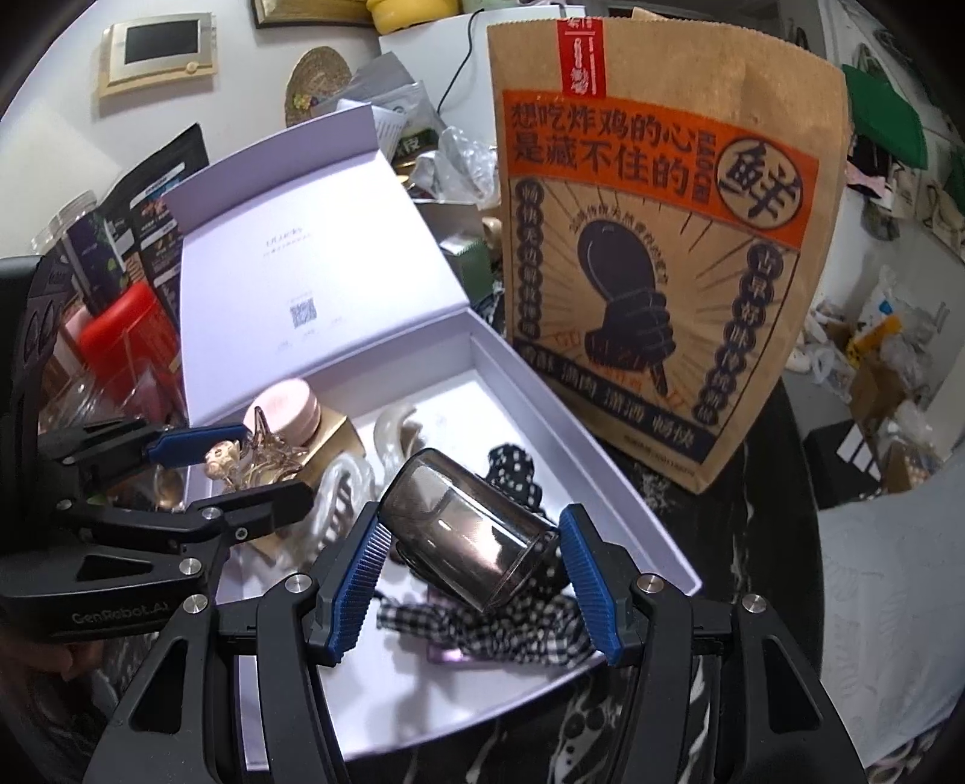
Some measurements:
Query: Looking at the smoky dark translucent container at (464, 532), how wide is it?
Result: The true width of the smoky dark translucent container at (464, 532) is 2.9 centimetres.
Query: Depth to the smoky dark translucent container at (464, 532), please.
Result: Measured from the camera, the smoky dark translucent container at (464, 532) is 9.3 centimetres away.
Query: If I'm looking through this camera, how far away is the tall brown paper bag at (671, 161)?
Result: From the lens, the tall brown paper bag at (671, 161) is about 10.2 centimetres away.
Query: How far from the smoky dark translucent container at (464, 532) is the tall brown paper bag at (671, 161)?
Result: The vector from the tall brown paper bag at (671, 161) to the smoky dark translucent container at (464, 532) has a length of 14.7 centimetres.
